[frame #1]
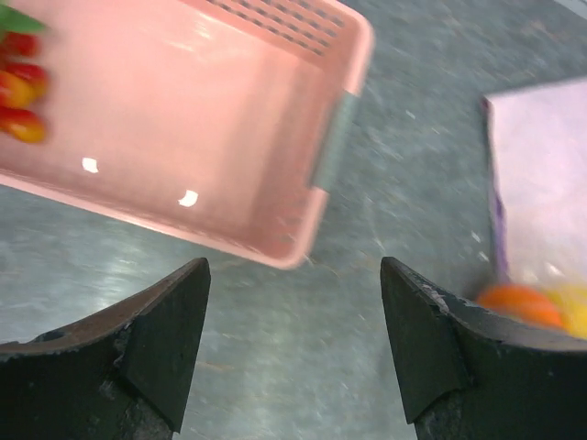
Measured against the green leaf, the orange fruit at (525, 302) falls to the right in the image.
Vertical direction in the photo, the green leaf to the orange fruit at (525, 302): down.
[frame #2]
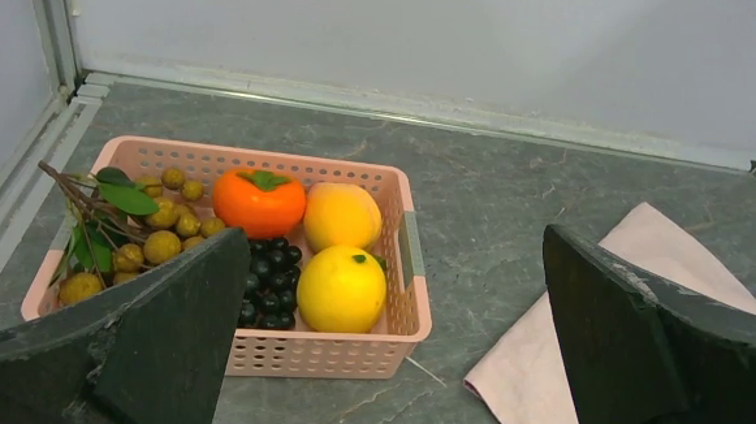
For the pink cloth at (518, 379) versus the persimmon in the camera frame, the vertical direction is down.
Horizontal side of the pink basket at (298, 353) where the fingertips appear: right
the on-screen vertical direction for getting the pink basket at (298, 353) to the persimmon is up
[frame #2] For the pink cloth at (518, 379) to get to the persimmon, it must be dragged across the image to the left.
